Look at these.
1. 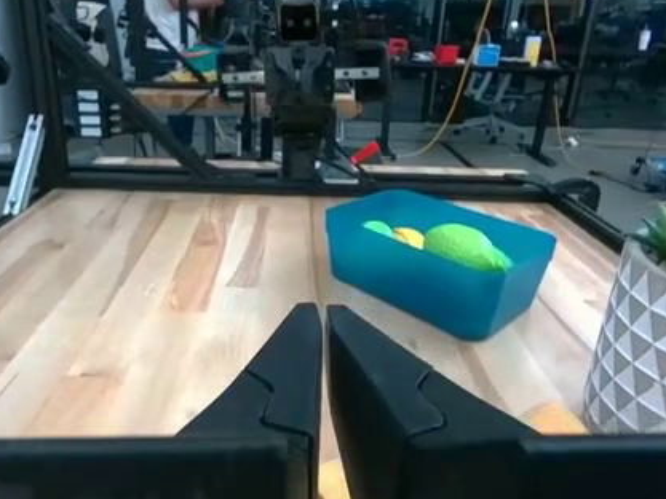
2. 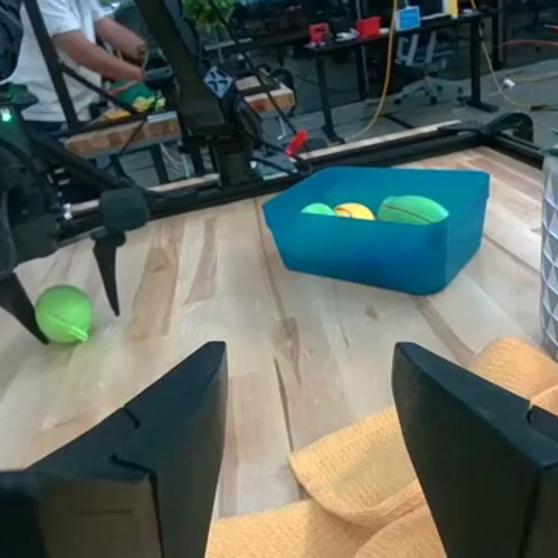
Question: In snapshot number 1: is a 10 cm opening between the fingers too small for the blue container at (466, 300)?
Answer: yes

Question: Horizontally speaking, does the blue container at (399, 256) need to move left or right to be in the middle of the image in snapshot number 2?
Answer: left

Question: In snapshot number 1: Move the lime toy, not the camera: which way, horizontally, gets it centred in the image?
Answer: left

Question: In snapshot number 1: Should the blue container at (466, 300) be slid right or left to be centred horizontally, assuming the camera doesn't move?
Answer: left

